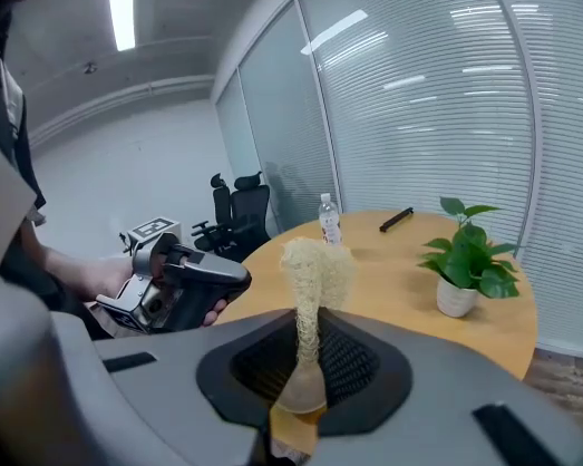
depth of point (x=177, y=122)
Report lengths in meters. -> 2.125 meters
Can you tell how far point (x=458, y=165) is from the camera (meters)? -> 0.504 meters
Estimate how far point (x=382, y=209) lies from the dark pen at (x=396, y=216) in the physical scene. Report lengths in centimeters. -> 29.4 centimeters
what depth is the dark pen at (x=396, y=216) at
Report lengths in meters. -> 0.683 meters
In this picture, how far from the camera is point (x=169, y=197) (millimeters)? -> 2318 millimeters
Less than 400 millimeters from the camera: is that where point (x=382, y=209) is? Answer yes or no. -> no
